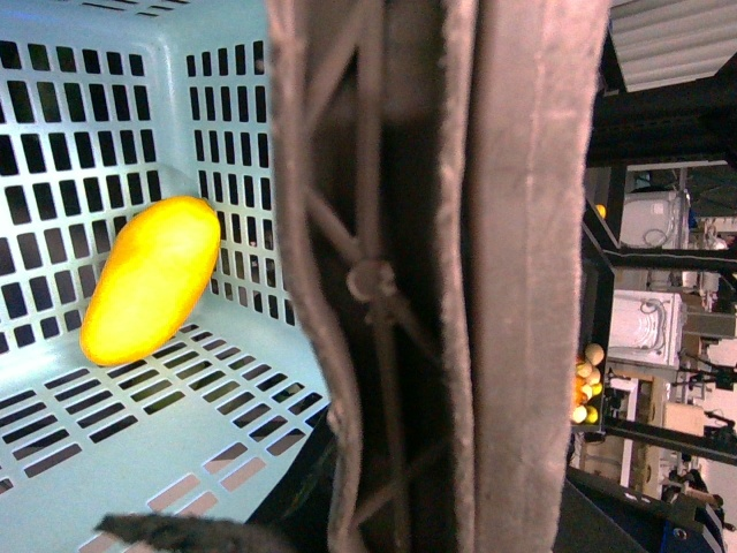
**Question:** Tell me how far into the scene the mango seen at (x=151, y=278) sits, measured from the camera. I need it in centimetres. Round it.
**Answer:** about 27 centimetres

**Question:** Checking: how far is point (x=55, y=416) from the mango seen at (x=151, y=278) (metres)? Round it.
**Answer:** about 0.09 metres

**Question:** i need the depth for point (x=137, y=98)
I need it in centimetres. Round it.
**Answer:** about 29 centimetres

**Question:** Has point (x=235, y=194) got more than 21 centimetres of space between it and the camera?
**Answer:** yep

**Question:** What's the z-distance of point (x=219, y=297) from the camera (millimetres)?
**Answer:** about 339 millimetres

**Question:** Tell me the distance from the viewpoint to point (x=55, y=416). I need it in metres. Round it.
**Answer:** about 0.25 metres

